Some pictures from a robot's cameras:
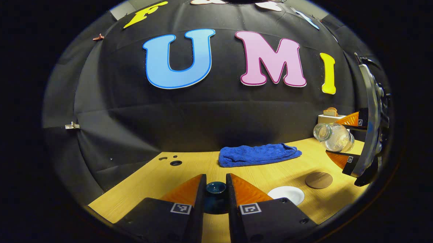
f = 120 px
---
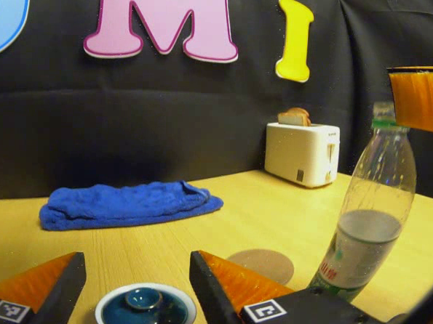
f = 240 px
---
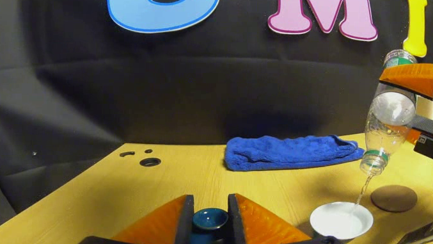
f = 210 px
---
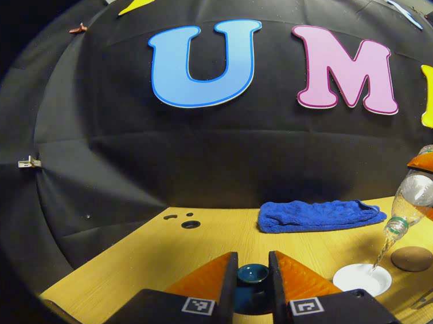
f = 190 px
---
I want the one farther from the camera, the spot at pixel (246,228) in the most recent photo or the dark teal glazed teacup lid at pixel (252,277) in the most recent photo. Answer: It's the spot at pixel (246,228) in the most recent photo.
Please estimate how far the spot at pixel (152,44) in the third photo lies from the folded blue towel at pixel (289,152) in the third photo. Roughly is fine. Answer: 472 mm
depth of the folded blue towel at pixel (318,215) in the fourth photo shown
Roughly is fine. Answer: 444 mm, roughly.
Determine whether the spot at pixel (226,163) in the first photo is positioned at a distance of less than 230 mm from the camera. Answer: No.
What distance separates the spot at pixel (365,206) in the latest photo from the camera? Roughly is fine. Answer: Somewhere near 386 mm.
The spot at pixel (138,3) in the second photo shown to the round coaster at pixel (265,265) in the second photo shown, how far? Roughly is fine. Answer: Close to 572 mm.
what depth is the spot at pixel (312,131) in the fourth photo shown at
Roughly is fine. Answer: It's about 450 mm away.
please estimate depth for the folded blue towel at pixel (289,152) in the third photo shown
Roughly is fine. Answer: Depth: 520 mm.
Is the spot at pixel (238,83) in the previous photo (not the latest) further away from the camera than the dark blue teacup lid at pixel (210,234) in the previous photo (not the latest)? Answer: Yes.
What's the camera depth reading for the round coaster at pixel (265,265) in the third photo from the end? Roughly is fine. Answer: Roughly 295 mm.
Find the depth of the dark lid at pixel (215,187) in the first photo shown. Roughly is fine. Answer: The dark lid at pixel (215,187) in the first photo shown sits about 112 mm away.
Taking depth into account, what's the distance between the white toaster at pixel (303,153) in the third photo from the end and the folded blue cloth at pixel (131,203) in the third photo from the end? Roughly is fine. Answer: It's about 445 mm.
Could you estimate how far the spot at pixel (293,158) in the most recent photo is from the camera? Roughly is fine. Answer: 485 mm.
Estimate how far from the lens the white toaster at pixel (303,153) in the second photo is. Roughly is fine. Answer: It's about 589 mm away.
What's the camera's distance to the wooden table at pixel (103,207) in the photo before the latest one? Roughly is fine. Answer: I'd estimate 303 mm.
